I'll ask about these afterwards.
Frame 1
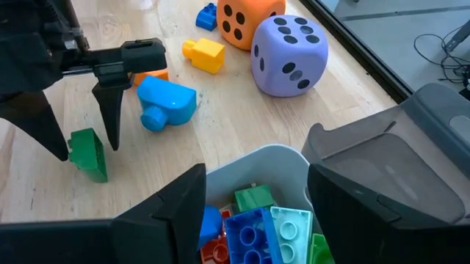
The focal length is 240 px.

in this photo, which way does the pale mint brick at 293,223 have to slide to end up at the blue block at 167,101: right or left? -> left
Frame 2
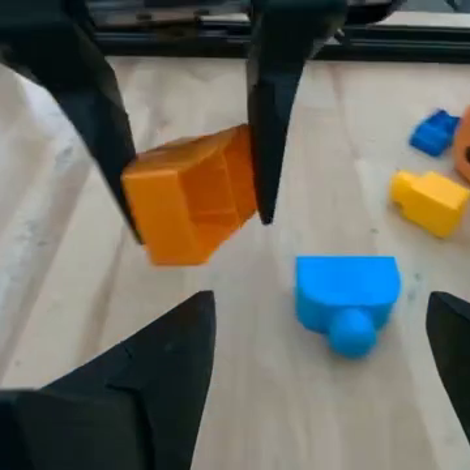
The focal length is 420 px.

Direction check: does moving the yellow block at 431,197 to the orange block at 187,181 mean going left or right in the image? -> left
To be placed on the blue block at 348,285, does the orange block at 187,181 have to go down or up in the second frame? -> down
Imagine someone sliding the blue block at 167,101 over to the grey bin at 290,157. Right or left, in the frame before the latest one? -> right
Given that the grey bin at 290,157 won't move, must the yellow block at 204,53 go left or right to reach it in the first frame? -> right
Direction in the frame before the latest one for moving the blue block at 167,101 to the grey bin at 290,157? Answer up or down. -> down
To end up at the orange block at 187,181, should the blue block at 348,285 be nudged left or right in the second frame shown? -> left
